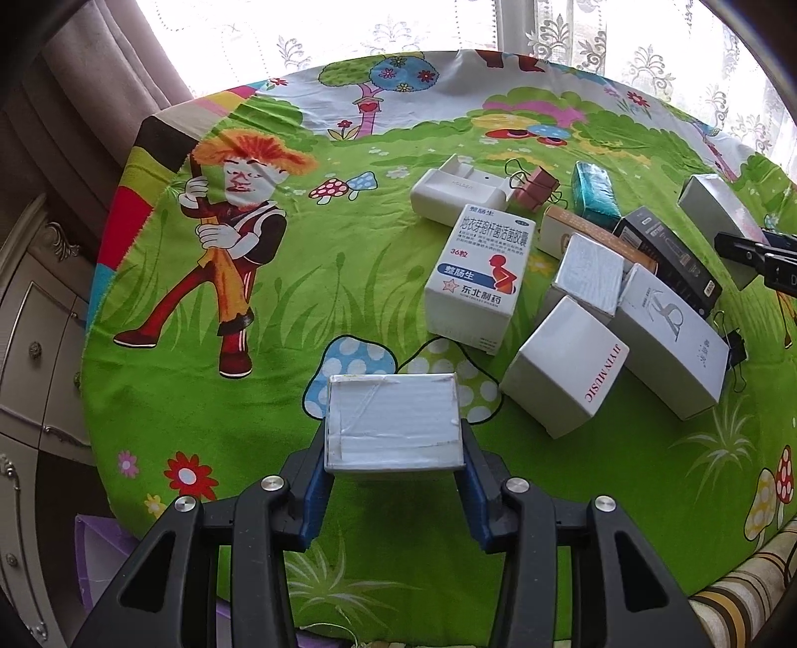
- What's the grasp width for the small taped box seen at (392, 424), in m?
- 0.043 m
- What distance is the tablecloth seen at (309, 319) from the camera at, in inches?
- 7.3 in
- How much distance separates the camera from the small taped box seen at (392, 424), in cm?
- 9.3 cm
